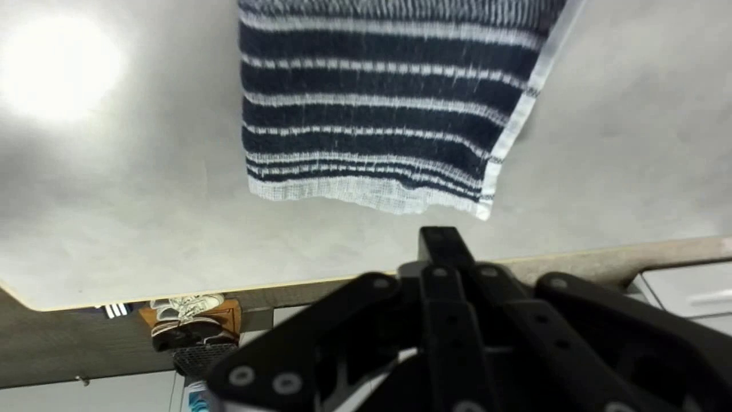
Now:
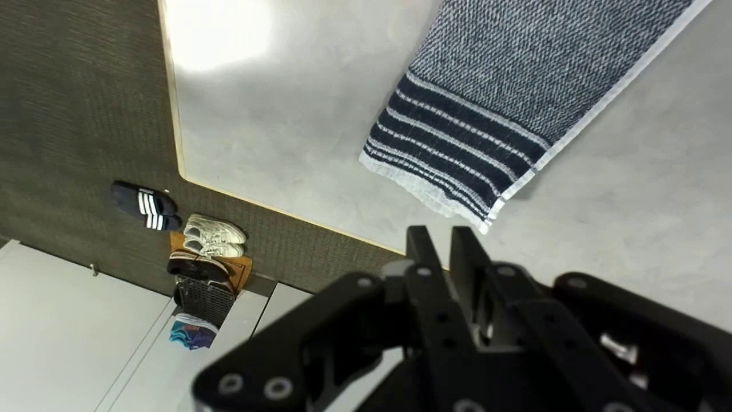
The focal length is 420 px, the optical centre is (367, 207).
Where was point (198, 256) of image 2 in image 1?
[179, 321]
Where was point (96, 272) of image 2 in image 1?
[86, 381]
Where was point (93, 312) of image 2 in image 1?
out of view
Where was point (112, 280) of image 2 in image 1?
[107, 381]
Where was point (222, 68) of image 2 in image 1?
out of view
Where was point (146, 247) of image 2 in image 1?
[123, 335]
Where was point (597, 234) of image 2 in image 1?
[638, 142]
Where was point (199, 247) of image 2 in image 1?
[175, 313]
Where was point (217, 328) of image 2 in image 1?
hidden
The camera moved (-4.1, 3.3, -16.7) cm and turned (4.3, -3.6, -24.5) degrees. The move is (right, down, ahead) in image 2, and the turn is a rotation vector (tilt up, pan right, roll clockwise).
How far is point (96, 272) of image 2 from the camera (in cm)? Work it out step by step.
In image 1: (86, 381)
Lens distortion: small
Corrected for the turn = (86, 381) rotated by (-4.3, 3.6, 24.5) degrees = (65, 284)
Disparity in x = 65 - 96 = -31 px
Pixels from centre = 65 - 367 = -302 px
Depth = (focal length * move right - pixels from centre * move ahead) / disparity = (420 * (-4.1) - (-302) * (-16.7)) / (-31) = (-1722 - 5043.4) / (-31) = -6765.4 / (-31) = 218.2 cm
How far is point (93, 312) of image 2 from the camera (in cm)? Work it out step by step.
In image 1: out of view, so can't triangulate
Depth by eye ~ 205.1 cm
